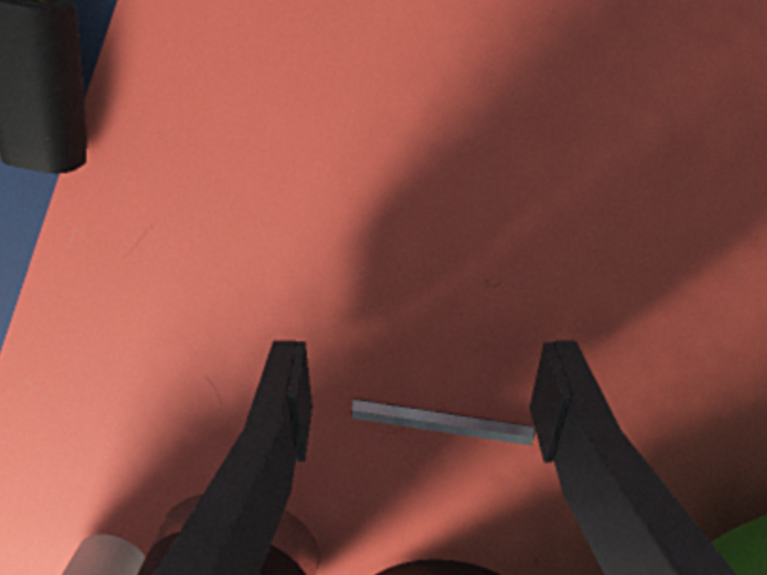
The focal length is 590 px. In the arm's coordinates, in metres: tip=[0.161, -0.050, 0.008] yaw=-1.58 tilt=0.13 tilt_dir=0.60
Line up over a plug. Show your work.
Plug: pixel (32, 76)
Spot straight below the gripper: (423, 346)
Offset right in the picture ≈ -0.081 m
Offset up in the picture ≈ 0.070 m
Picture right, in the arm's axes = (cos(yaw), sin(yaw)) = (cos(-1.58), sin(-1.58)) = (-0.009, -1.000)
Picture up, in the arm's axes = (-sin(yaw), cos(yaw)) = (1.000, -0.009)
Move = offset right * picture right + offset up * picture up = -0.081 * (-0.009, -1.000) + 0.070 * (1.000, -0.009) = (0.071, 0.080) m
Goal = tip + move = (0.161, -0.050) + (0.071, 0.080) = (0.232, 0.030) m
Distance to move = sqrt(0.071^2 + 0.080^2) = 0.107 m
Lined up before moving (within 0.02 m)? 0.107 >= 0.02, so no
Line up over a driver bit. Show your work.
Driver bit: pixel (443, 421)
Spot straight below the gripper: (423, 346)
Offset right in the picture ≈ 0.006 m
Offset up in the picture ≈ -0.023 m
Picture right, in the arm's axes = (cos(yaw), sin(yaw)) = (cos(-1.58), sin(-1.58)) = (-0.009, -1.000)
Picture up, in the arm's axes = (-sin(yaw), cos(yaw)) = (1.000, -0.009)
Move = offset right * picture right + offset up * picture up = 0.006 * (-0.009, -1.000) + (-0.023) * (1.000, -0.009) = (-0.023, -0.006) m
Goal = tip + move = (0.161, -0.050) + (-0.023, -0.006) = (0.138, -0.056) m
Distance to move = sqrt((-0.023)^2 + (-0.006)^2) = 0.024 m
Lined up before moving (within 0.02 m)? 0.024 >= 0.02, so no
